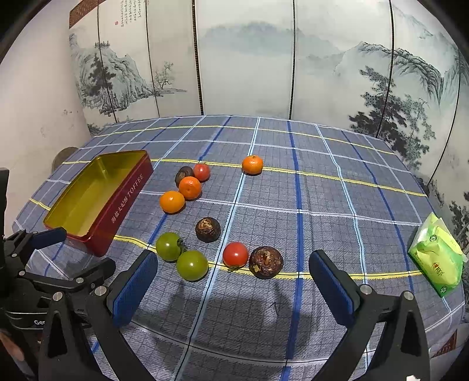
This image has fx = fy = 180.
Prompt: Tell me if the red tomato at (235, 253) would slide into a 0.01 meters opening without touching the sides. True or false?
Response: False.

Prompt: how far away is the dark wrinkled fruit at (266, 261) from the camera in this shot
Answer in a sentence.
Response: Along the camera's viewing axis, the dark wrinkled fruit at (266, 261) is 0.190 meters out.

